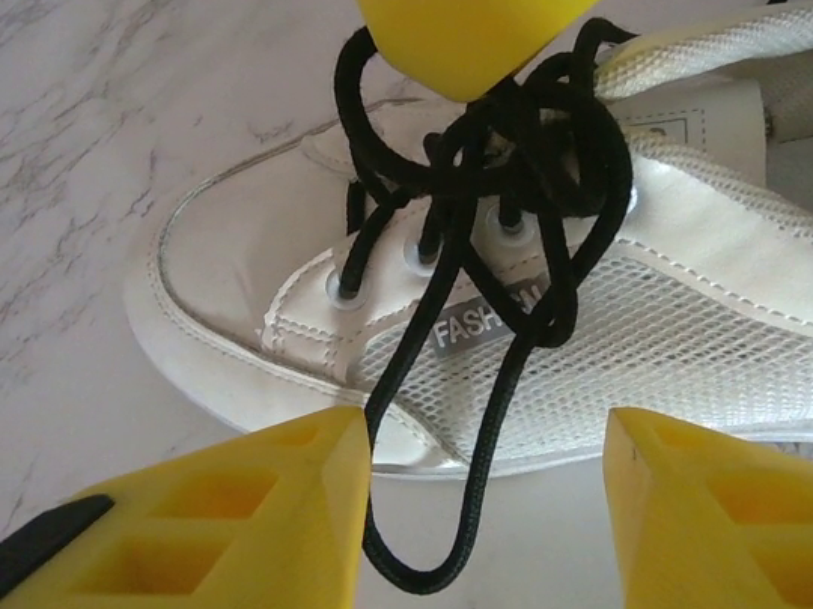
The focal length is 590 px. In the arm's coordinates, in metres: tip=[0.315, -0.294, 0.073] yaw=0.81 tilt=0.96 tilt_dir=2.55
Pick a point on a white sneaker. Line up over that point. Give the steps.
White sneaker: at (774, 295)
Going straight down, the gripper lands at: (516, 455)
Error right in the image ≈ 0.047 m
Error up in the image ≈ 0.021 m
Image right, in the arm's axes = (cos(yaw), sin(yaw)) = (cos(0.81), sin(0.81)) = (0.689, 0.724)
Image up, in the arm's axes = (-sin(yaw), cos(yaw)) = (-0.724, 0.689)
Move = error right × image right + error up × image up = 0.047 × (0.689, 0.724) + 0.021 × (-0.724, 0.689) = (0.017, 0.048) m
Goal = tip + move = (0.315, -0.294) + (0.017, 0.048) = (0.332, -0.246) m
Length of the move = √(0.017² + 0.048²) = 0.051 m
Lined up before the move (within 0.02 m)? 0.051 ≥ 0.02, so no
